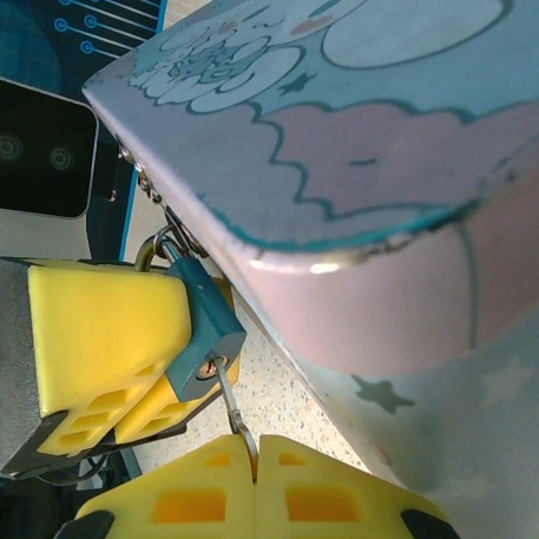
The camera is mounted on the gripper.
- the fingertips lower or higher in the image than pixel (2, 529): higher
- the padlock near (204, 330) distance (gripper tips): 3 cm
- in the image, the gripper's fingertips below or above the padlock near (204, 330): below
